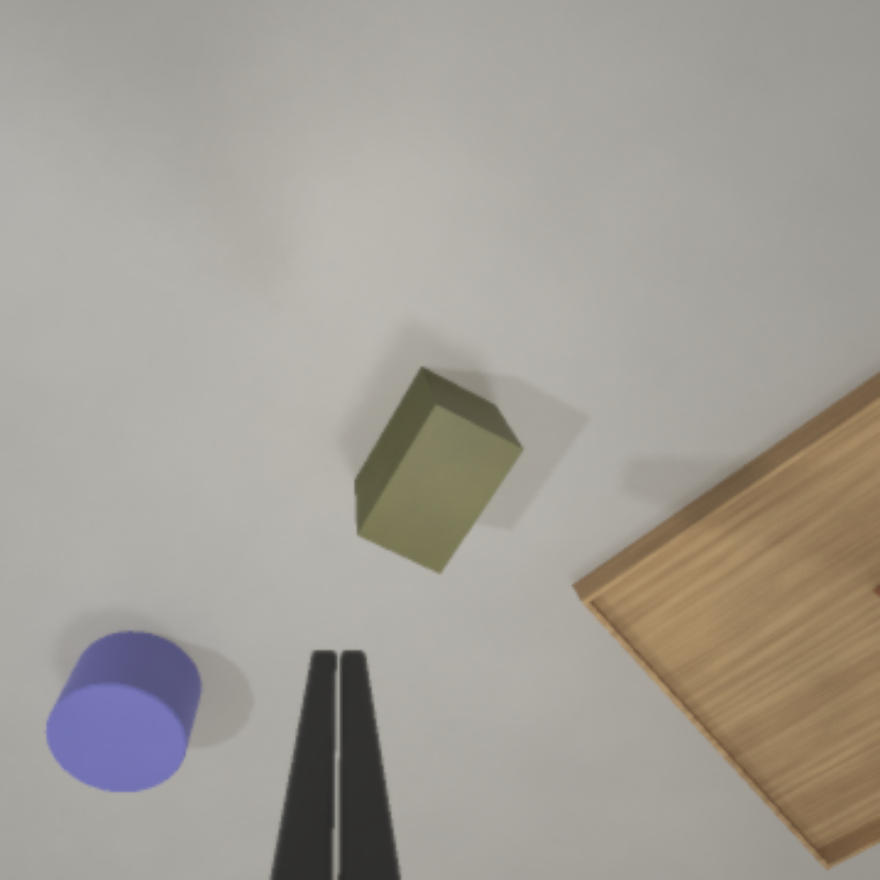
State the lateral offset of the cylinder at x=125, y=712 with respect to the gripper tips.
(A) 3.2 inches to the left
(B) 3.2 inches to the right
A
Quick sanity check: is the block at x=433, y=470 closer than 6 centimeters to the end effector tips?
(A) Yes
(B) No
B
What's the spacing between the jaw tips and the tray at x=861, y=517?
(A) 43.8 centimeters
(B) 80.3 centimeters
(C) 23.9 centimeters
C
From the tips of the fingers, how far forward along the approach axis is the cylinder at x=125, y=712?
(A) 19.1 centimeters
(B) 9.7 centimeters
B
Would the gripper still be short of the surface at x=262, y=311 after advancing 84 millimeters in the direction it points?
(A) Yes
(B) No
A
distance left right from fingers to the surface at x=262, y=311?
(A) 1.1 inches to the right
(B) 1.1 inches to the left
B
